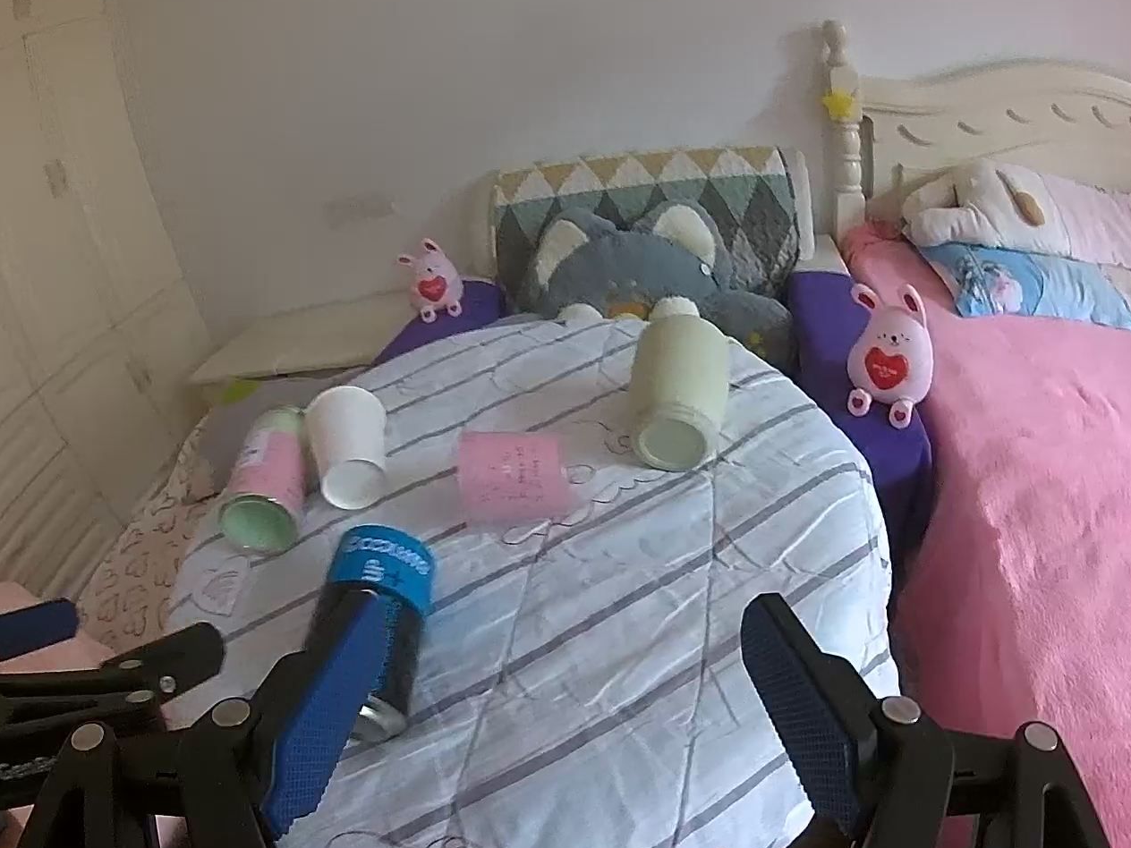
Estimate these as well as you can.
(1) With the striped white cloth at (x=589, y=767) as the goal, is the required motion of the white cup at (x=345, y=419) to the left or to the right in the image?
Solution: Right.
(2) To get to the striped white cloth at (x=589, y=767), does the white cup at (x=345, y=419) need to travel up or down in the frame?
Solution: Down.
(3) Is the pink cup at (x=509, y=476) narrow enough to be grasped by fingers that can open only to 100 millimetres? Return a boolean.
Solution: True
